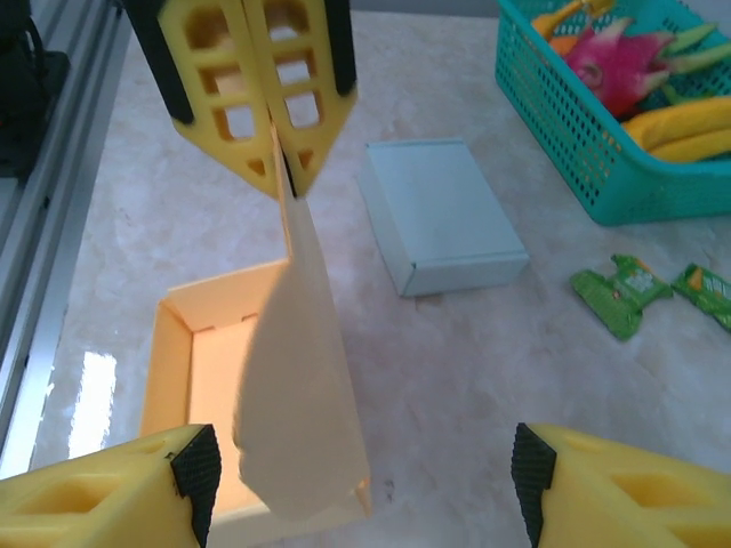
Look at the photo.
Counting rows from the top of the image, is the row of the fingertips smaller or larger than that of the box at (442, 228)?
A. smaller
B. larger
B

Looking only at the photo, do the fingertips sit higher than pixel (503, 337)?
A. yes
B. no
B

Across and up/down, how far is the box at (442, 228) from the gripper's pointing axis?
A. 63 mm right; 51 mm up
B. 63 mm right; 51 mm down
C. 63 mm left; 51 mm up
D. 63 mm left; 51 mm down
B

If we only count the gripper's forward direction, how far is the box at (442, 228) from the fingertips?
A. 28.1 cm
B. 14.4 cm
A

